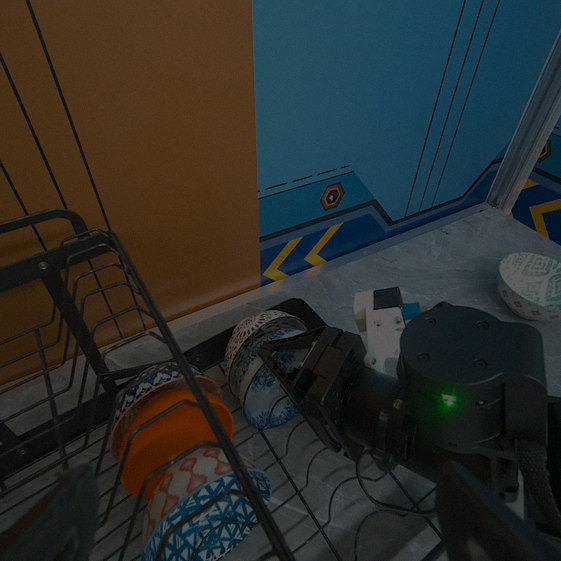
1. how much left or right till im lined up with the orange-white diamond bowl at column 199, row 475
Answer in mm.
Left 52 mm
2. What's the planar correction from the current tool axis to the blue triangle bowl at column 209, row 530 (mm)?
Left 54 mm, then down 253 mm
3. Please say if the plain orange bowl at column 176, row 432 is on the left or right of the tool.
Left
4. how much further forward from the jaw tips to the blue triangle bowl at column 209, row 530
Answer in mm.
Around 137 mm
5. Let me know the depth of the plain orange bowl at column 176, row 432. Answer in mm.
Around 315 mm
